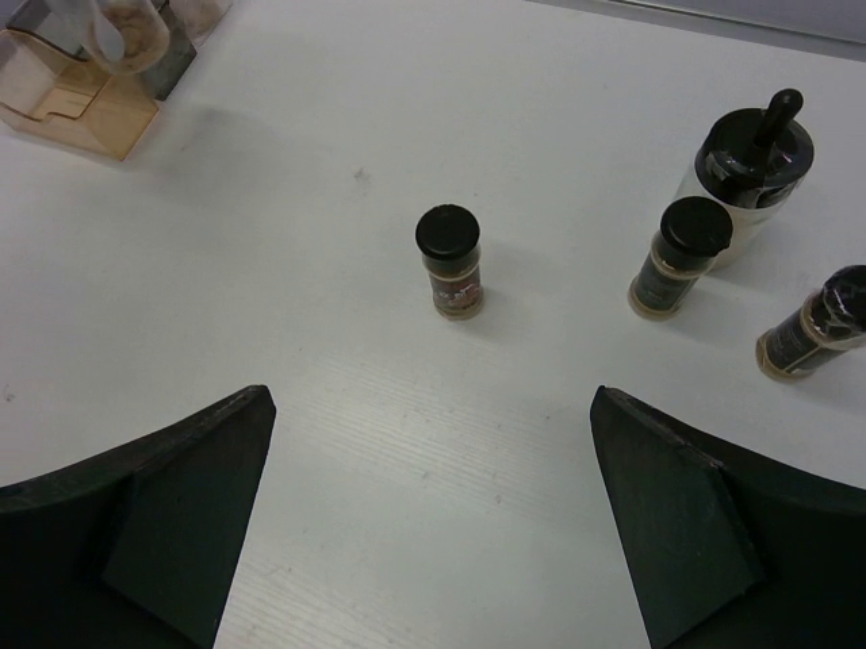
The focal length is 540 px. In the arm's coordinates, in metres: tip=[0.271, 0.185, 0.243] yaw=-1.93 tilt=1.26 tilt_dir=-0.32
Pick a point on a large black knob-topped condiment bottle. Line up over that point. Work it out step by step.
Large black knob-topped condiment bottle: pixel (755, 154)
Going straight down, the gripper lands at: (475, 488)
Gap right in the image ~ 0.181 m
Gap up in the image ~ 0.178 m
Image right, in the arm's axes = (cos(yaw), sin(yaw)) = (cos(-1.93), sin(-1.93)) = (-0.352, -0.936)
Image up, in the arm's axes = (-sin(yaw), cos(yaw)) = (0.936, -0.352)
Move = gap right * image right + gap up * image up = 0.181 * (-0.352, -0.936) + 0.178 * (0.936, -0.352) = (0.103, -0.232) m
Goal = tip + move = (0.271, 0.185) + (0.103, -0.232) = (0.374, -0.047) m
Length of the move = sqrt(0.103**2 + (-0.232)**2) = 0.254 m
Lined up before moving (within 0.02 m)? 0.254 >= 0.02, so no
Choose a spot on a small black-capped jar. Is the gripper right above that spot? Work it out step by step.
Small black-capped jar: pixel (696, 230)
Going straight down, the gripper lands at: (475, 488)
Gap right in the image ~ 0.140 m
Gap up in the image ~ 0.133 m
Image right, in the arm's axes = (cos(yaw), sin(yaw)) = (cos(-1.93), sin(-1.93)) = (-0.352, -0.936)
Image up, in the arm's axes = (-sin(yaw), cos(yaw)) = (0.936, -0.352)
Move = gap right * image right + gap up * image up = 0.140 * (-0.352, -0.936) + 0.133 * (0.936, -0.352) = (0.075, -0.178) m
Goal = tip + move = (0.271, 0.185) + (0.075, -0.178) = (0.346, 0.007) m
Length of the move = sqrt(0.075**2 + (-0.178)**2) = 0.193 m
Lined up (within 0.02 m)? 0.193 >= 0.02, so no
